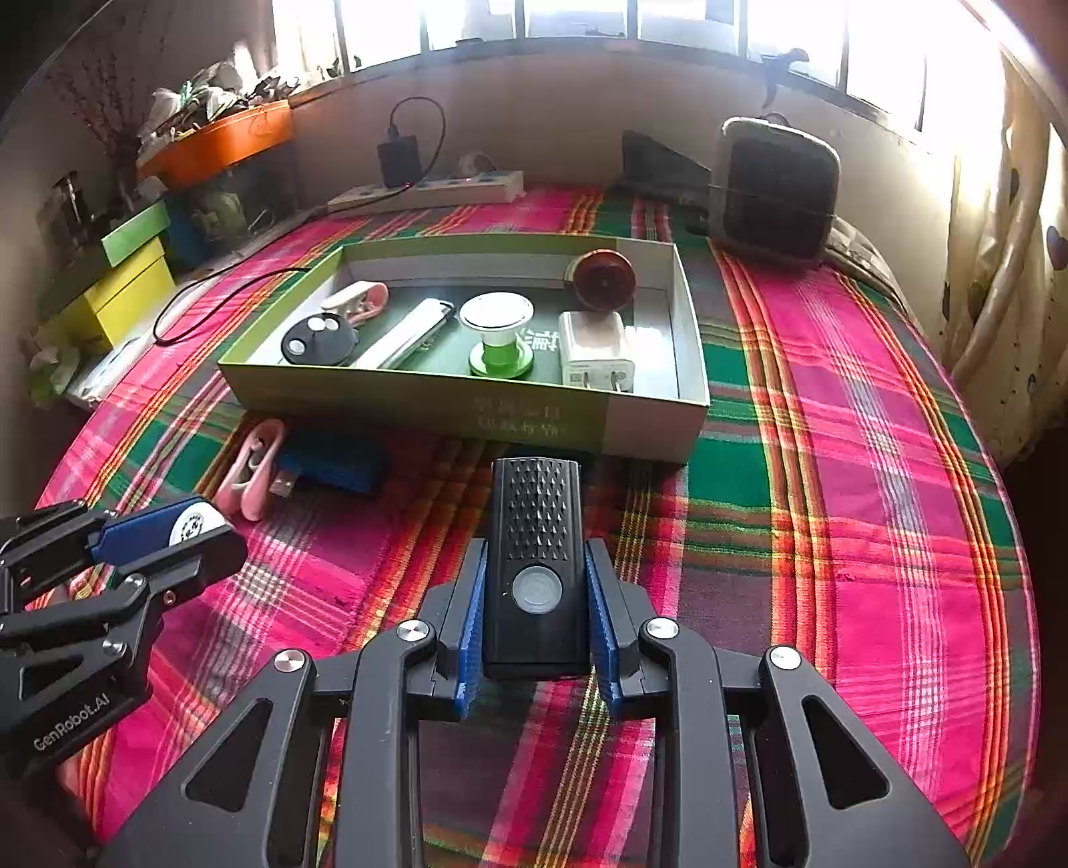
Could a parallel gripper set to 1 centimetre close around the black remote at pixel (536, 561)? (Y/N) N
